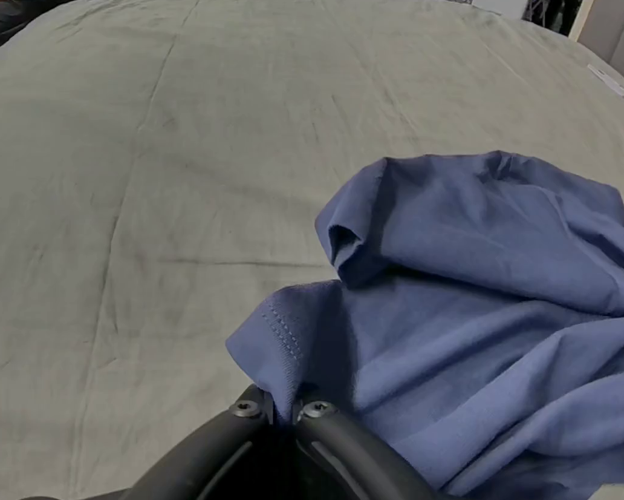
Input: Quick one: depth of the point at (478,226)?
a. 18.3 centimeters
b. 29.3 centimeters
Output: a
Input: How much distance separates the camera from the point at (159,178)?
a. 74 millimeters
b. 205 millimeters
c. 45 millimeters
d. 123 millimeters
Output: b
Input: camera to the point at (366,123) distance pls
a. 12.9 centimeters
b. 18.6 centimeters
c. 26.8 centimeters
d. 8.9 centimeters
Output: c
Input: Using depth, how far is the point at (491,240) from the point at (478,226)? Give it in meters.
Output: 0.012 meters.
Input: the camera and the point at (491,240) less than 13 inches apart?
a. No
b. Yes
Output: b
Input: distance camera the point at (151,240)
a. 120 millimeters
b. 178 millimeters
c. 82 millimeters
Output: b
